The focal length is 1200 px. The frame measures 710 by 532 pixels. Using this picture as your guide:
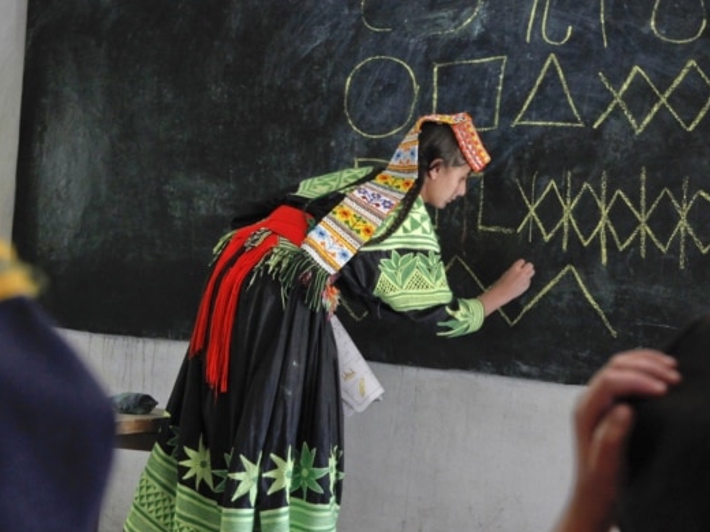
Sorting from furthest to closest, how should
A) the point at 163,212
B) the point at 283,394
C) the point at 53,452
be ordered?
1. the point at 163,212
2. the point at 283,394
3. the point at 53,452

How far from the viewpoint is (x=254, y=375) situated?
149 inches

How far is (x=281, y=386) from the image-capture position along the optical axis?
12.3 feet

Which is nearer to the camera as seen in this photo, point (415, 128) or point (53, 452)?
point (53, 452)

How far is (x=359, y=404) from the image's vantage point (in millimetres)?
3919

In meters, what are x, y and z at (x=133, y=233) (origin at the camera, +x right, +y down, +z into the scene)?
(-0.90, -0.13, 4.90)

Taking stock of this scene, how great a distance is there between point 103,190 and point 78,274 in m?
0.38

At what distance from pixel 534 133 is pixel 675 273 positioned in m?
0.67

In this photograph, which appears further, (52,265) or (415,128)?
(52,265)

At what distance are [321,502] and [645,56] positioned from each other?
1.75m

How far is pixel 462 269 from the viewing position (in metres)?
4.10

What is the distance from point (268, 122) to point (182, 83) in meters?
0.46

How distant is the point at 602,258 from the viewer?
385 centimetres

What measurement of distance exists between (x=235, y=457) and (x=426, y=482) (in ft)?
2.60

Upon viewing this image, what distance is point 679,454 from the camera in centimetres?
85

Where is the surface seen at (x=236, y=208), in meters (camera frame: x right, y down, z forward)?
(-0.46, -0.22, 4.66)

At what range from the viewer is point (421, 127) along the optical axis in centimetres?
384

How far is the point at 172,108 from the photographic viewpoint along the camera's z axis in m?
4.82

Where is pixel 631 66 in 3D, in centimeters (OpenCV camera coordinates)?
(88, -64, 382)

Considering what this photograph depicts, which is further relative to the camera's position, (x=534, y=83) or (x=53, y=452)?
(x=534, y=83)

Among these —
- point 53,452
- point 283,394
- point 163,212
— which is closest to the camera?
point 53,452

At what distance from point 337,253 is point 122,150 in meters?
1.64

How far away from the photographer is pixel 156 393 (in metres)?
4.83
